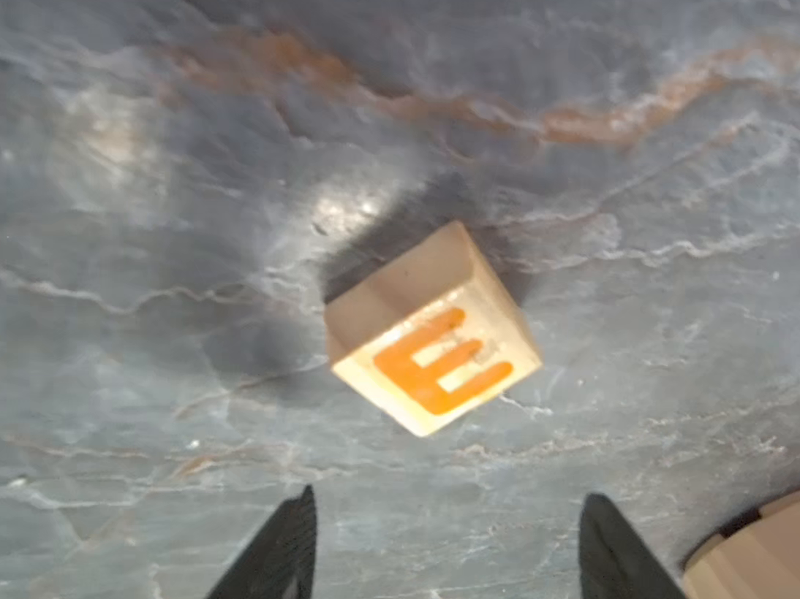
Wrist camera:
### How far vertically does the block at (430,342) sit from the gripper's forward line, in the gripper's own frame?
up 1.4 inches

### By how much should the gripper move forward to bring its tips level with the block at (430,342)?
0.3 inches

